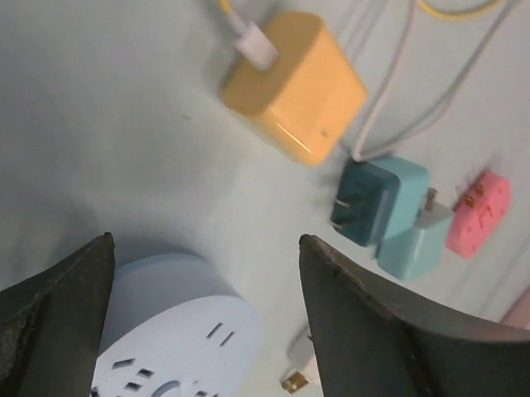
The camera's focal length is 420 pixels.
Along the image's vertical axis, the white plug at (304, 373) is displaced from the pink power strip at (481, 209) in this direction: down.
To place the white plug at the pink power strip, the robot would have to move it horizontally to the right in the image.
